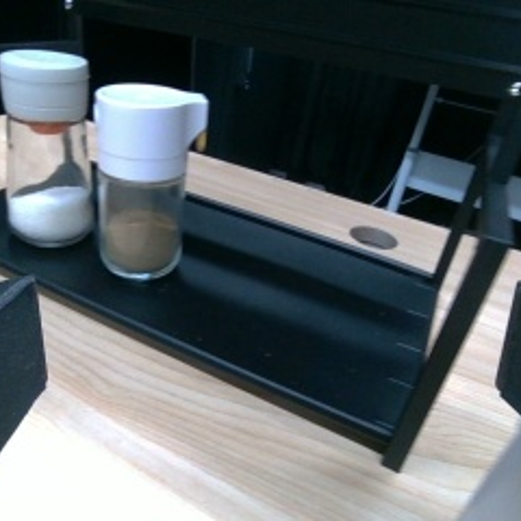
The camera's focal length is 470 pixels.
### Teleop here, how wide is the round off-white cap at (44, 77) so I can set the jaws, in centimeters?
About 5.5 centimeters.

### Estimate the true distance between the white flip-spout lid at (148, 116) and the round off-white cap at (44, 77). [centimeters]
About 8.1 centimeters.

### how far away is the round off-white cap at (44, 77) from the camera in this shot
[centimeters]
About 30.0 centimeters.

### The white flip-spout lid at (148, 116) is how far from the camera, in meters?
About 0.278 meters.

